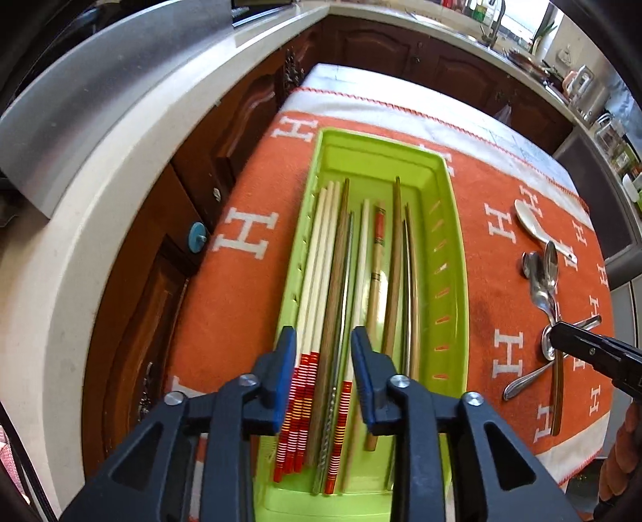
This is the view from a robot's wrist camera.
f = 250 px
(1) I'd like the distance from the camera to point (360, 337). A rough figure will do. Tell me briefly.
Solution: Maybe 11 cm.
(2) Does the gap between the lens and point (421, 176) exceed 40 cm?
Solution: no
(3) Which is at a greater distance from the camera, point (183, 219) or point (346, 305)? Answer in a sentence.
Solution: Point (183, 219) is more distant.
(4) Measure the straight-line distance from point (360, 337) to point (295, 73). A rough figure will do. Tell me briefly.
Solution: Roughly 59 cm.
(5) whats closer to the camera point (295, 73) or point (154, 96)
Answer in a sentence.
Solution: Pretty sure it's point (154, 96).
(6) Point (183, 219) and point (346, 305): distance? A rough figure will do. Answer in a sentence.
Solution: The distance is about 19 cm.
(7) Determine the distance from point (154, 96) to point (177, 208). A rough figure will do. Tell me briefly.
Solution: ~12 cm
